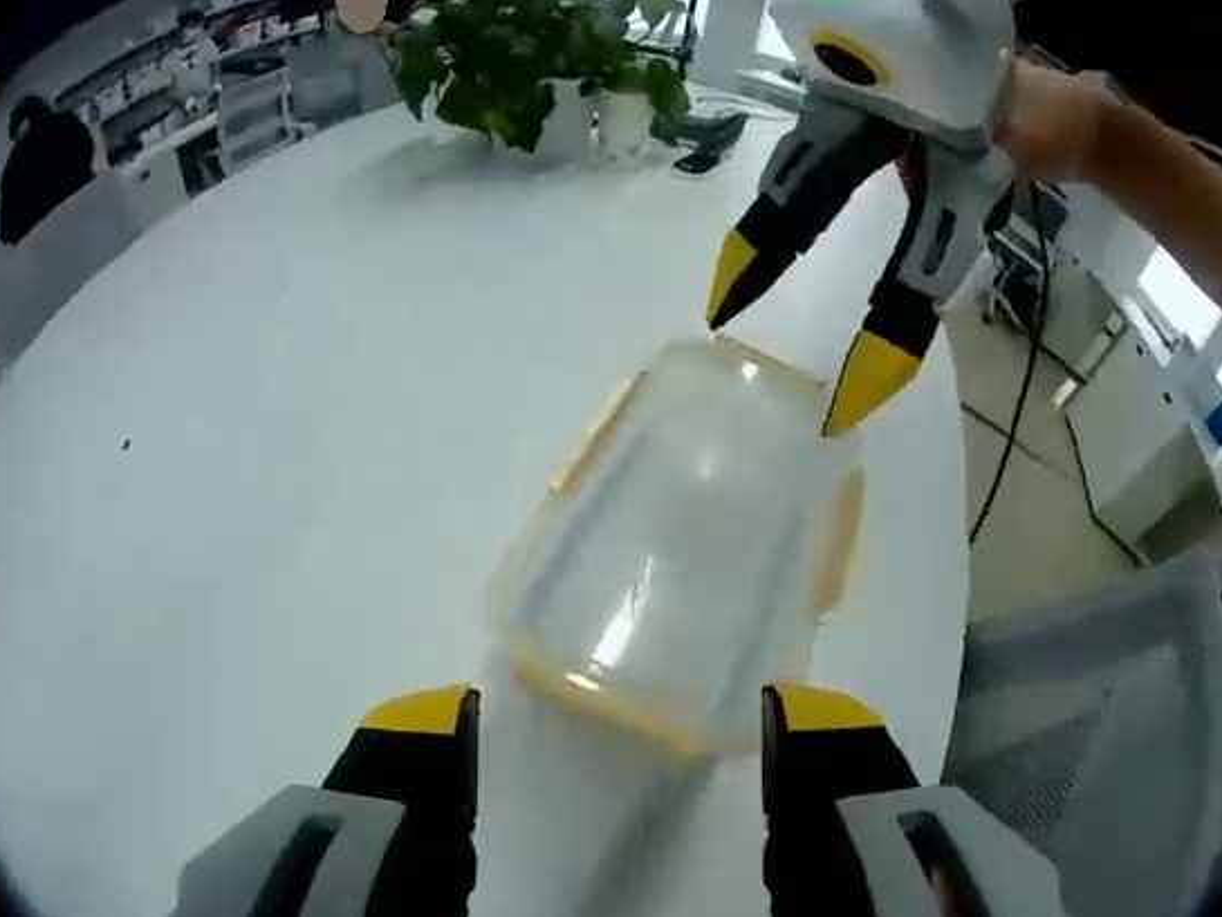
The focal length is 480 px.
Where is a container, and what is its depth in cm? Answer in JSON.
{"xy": [676, 570], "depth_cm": 23.4}
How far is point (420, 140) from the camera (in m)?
0.585
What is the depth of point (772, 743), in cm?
8.5
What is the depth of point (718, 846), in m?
0.156
